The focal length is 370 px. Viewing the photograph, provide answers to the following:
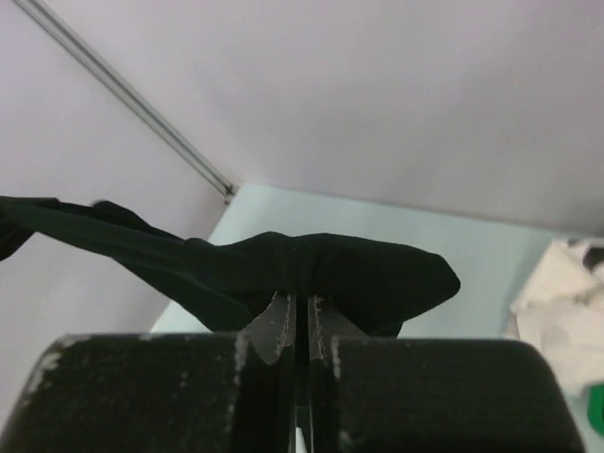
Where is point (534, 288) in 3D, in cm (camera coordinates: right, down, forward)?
(25.8, 6.7, 41.0)

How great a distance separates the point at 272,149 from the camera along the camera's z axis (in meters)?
0.708

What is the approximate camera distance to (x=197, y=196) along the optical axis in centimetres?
93.4

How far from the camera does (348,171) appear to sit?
2.161 ft

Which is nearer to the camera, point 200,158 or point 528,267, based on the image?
point 528,267

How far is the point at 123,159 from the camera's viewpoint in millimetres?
765

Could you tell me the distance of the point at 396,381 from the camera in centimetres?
4.3

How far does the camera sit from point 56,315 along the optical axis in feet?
2.377

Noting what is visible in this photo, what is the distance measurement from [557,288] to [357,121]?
320 mm

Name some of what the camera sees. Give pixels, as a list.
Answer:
- bunched cloth (310, 264)

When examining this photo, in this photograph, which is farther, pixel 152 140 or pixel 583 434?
pixel 152 140

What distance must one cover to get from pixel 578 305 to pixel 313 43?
401 mm

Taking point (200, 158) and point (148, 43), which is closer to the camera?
point (148, 43)

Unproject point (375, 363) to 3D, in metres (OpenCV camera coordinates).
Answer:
(0.008, 0.016, 0.044)

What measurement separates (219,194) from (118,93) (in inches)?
13.64

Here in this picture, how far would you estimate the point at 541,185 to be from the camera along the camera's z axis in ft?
1.549

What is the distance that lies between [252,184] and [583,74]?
687 millimetres

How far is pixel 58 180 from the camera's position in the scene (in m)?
0.681
